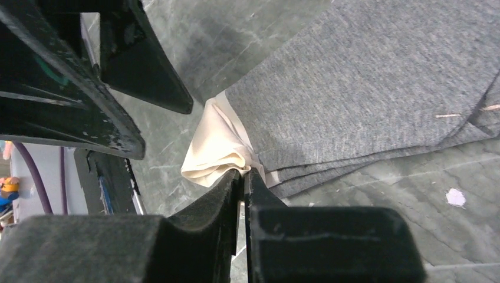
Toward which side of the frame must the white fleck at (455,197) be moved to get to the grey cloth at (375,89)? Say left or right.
left

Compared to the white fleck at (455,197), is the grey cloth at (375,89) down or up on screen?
up

